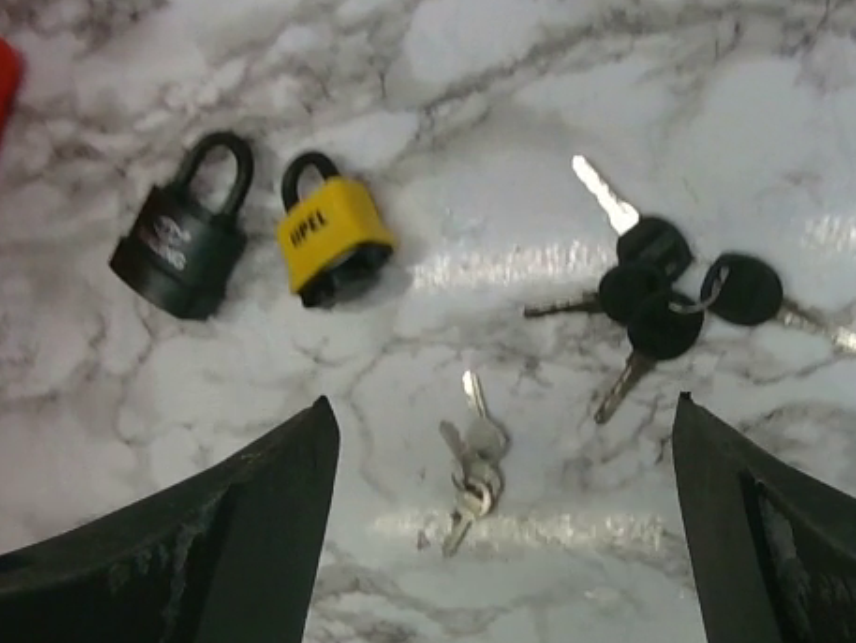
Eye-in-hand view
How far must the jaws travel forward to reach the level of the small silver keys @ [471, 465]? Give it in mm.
78 millimeters

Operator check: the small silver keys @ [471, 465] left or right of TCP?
left

